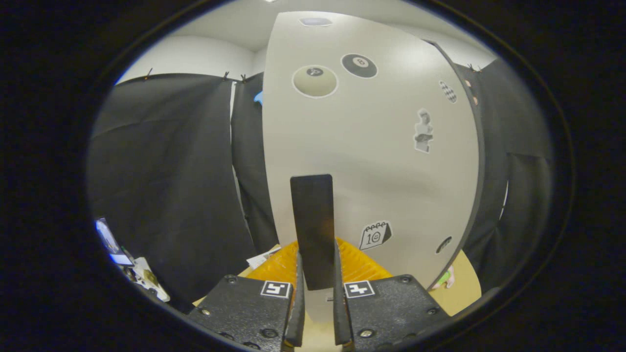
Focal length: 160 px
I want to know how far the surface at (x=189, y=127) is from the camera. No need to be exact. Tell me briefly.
Roughly 71cm from the viewpoint.
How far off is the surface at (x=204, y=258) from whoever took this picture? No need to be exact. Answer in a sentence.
The surface at (x=204, y=258) sits about 75cm away.
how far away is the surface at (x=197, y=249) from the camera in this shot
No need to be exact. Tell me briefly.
Close to 73cm.
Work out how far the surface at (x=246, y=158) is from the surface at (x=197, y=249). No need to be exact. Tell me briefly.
78cm or so.
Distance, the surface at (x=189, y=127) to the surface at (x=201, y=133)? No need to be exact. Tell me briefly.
Best guess: 11cm.
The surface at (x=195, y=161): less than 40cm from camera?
Nope.
